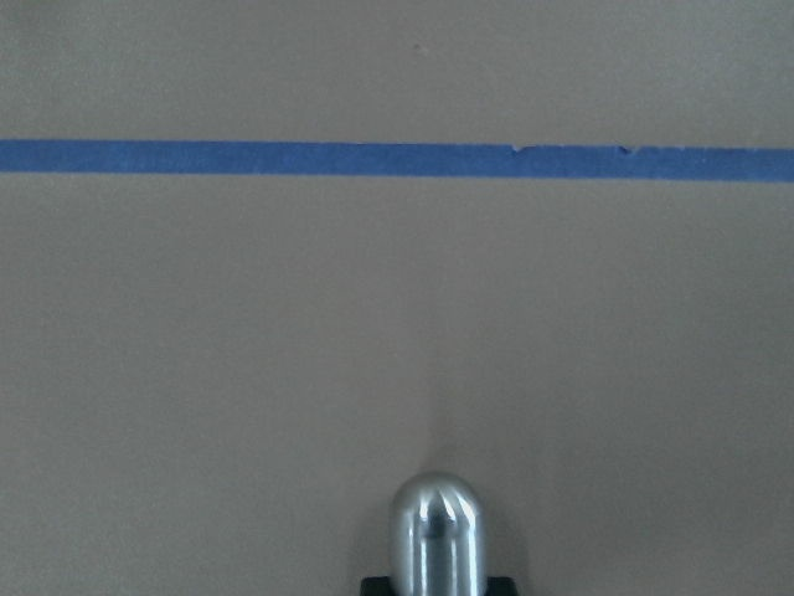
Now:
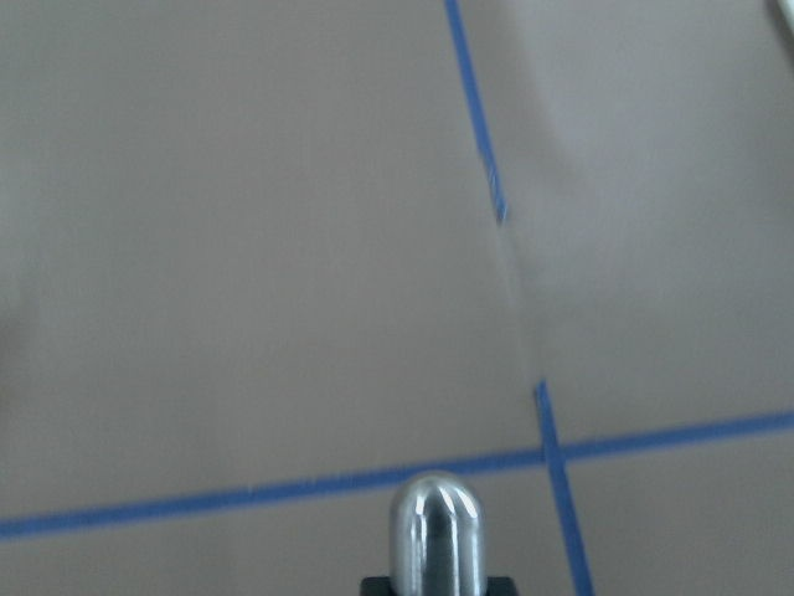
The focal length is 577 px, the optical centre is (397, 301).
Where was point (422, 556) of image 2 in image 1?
moved
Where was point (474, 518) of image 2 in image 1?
moved
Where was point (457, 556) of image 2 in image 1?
moved
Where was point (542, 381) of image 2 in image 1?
out of view
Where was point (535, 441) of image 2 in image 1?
out of view
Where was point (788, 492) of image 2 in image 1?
out of view
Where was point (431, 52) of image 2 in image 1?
out of view
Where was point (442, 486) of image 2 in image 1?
moved
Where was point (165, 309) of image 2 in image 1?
out of view
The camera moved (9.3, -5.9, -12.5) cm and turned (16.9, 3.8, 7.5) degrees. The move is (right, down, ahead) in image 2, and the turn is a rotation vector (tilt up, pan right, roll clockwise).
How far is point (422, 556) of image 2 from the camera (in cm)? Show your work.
Match in image 1: it moved, so can't triangulate
Depth ~ 13.9 cm
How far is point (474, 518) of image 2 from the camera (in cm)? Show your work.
Match in image 1: it moved, so can't triangulate
Depth ~ 14.6 cm
